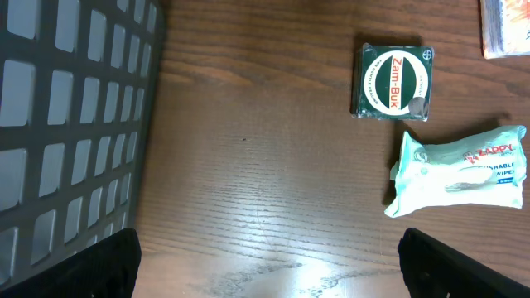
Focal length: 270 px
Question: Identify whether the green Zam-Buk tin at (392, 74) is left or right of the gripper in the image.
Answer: For the green Zam-Buk tin at (392, 74), it's right.

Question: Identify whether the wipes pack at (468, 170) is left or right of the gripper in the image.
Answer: For the wipes pack at (468, 170), it's right.

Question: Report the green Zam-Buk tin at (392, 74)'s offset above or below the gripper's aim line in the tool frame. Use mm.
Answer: The gripper should go 29 mm up.

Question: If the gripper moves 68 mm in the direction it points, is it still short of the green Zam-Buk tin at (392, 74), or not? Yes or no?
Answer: Yes.

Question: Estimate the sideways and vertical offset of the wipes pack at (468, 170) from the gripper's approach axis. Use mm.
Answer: Move 171 mm right and 43 mm down.

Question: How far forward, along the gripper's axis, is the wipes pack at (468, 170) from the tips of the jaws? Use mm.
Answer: Still 123 mm.

